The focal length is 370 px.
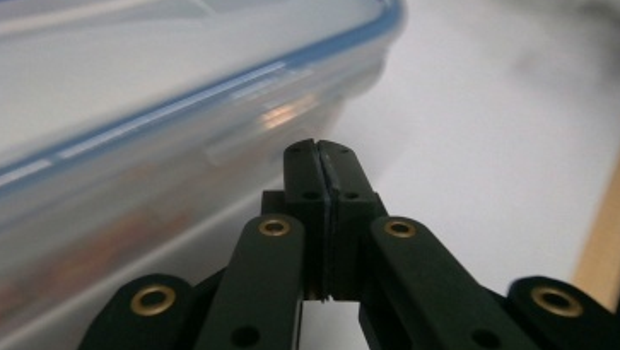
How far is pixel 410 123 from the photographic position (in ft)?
0.596

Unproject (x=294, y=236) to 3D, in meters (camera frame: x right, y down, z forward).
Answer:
(-0.003, 0.012, 0.074)

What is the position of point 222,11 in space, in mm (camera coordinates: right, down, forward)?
(-45, -84, 189)

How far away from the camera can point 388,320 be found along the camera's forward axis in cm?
7.4

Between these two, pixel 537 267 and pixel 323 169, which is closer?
pixel 323 169

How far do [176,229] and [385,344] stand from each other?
0.253ft

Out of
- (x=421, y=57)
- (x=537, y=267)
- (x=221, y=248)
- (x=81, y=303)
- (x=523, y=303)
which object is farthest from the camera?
(x=421, y=57)

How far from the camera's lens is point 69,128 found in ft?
0.437

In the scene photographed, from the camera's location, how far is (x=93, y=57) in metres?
0.153

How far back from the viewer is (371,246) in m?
0.076

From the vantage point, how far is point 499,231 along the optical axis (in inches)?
6.37

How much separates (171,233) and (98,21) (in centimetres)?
11.2

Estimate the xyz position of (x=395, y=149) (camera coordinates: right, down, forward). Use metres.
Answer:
(0.038, -0.012, 0.170)

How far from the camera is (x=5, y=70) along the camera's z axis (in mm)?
139

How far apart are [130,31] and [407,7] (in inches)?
6.34

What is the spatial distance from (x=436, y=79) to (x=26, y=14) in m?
0.199

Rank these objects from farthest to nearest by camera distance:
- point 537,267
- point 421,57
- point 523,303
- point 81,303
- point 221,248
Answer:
point 421,57
point 537,267
point 221,248
point 81,303
point 523,303

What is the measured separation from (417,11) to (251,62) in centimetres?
12.3

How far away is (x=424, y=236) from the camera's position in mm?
76

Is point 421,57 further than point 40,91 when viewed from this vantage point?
Yes

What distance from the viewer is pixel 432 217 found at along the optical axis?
15.6 centimetres

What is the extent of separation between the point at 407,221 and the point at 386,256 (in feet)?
0.047

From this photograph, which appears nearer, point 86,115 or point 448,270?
point 448,270
